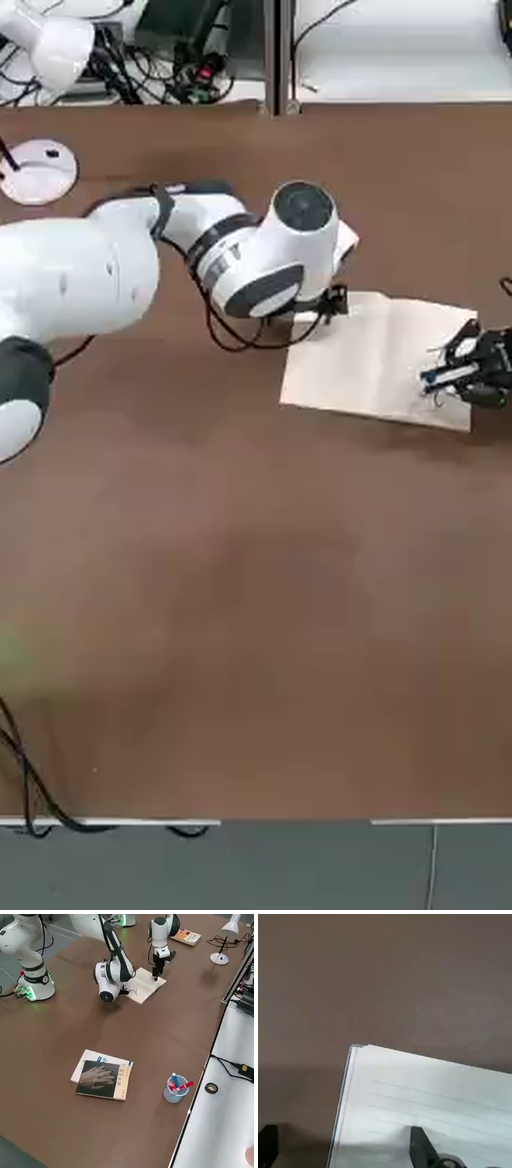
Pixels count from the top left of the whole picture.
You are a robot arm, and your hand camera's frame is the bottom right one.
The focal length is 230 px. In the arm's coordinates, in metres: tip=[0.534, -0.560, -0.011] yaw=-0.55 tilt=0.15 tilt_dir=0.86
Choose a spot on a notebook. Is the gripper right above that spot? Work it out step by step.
Notebook: pixel (431, 1111)
Spot straight below the gripper: (345, 1128)
Error right in the image ≈ 0.055 m
Error up in the image ≈ 0.016 m
Image right, in the arm's axes = (cos(yaw), sin(yaw)) = (cos(-0.55), sin(-0.55)) = (0.853, -0.523)
Image up, in the arm's axes = (-sin(yaw), cos(yaw)) = (0.523, 0.853)
Move = error right × image right + error up × image up = 0.055 × (0.853, -0.523) + 0.016 × (0.523, 0.853) = (0.055, -0.015) m
Goal = tip + move = (0.534, -0.560) + (0.055, -0.015) = (0.589, -0.575) m
Length of the move = √(0.055² + (-0.015)²) = 0.057 m
Lined up (within 0.02 m)? 0.057 ≥ 0.02, so no
